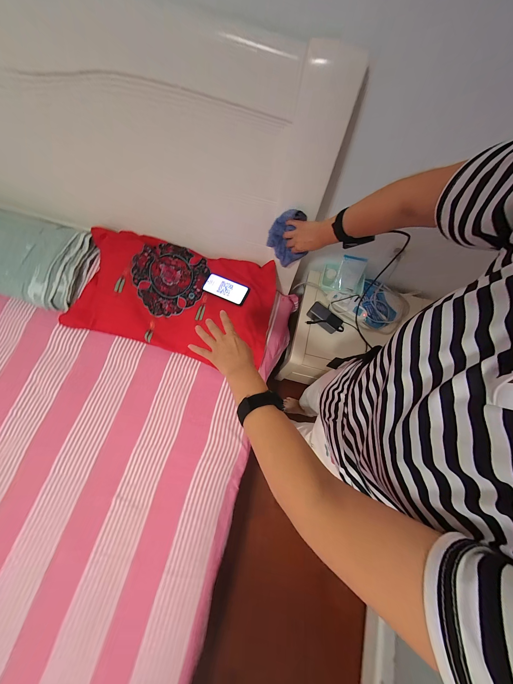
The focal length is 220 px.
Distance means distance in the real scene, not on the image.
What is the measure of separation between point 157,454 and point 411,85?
3.152 feet

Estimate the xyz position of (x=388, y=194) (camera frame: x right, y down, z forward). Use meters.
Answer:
(0.212, -0.236, 0.348)

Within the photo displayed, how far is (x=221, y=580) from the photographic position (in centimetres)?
137.0

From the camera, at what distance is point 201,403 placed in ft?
2.516

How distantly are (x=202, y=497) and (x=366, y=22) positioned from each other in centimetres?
108.2

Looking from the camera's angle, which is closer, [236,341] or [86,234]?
[236,341]

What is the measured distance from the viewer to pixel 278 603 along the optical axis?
1.303m

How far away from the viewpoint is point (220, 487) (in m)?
0.699

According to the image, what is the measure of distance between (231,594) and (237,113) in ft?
7.276

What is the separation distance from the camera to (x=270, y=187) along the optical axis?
71.3 centimetres

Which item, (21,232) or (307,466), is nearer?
(307,466)

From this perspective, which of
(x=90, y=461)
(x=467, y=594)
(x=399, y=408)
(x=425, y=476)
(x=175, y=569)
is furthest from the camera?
(x=90, y=461)

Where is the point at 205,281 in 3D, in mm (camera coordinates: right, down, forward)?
(-191, -226, 812)

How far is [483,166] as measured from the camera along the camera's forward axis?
0.226 meters

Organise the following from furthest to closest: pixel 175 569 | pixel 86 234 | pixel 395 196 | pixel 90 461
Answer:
1. pixel 86 234
2. pixel 90 461
3. pixel 175 569
4. pixel 395 196

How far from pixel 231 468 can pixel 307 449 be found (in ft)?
1.802

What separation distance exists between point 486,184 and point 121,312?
0.924 metres

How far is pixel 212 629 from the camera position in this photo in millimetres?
1169

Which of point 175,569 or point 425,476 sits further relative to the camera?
point 175,569

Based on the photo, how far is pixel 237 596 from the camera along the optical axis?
1.305 m

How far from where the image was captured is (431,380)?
0.207 meters

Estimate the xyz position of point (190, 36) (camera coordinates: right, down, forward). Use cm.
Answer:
(-15.7, -72.8, 51.6)

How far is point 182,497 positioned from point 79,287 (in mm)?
835
